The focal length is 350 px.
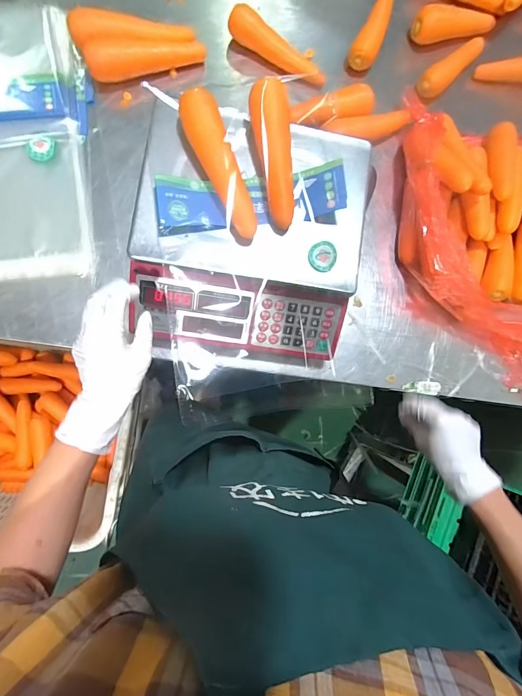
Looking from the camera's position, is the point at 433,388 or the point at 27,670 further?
the point at 433,388

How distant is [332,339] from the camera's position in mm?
511

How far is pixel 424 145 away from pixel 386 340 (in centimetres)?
30.3

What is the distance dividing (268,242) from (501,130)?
0.438 meters

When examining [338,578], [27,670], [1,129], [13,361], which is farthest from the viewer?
[13,361]

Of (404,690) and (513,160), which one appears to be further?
(513,160)

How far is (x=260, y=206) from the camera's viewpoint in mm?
455

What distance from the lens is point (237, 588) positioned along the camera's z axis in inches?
8.06

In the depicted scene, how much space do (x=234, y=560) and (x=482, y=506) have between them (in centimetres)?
32.8

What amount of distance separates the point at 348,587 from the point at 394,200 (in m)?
0.584

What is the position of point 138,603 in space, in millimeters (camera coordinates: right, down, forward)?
(-72, 151, 206)

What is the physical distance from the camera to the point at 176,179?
435 mm

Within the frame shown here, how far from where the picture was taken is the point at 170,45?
0.547 meters

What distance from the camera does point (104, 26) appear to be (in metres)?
0.510

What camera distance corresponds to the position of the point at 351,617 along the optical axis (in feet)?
0.694

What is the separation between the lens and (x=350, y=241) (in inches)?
18.26

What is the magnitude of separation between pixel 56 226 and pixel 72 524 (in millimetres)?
416

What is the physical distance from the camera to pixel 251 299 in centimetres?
47.9

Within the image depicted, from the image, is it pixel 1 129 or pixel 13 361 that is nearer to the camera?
pixel 1 129

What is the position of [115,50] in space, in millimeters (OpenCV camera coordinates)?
(-215, -440, 516)

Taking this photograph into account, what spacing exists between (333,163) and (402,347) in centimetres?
30.5

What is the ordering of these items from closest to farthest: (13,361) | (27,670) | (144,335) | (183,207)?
(27,670)
(144,335)
(183,207)
(13,361)

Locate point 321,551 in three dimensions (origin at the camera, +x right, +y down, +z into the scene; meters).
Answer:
(0.042, 0.143, 0.246)
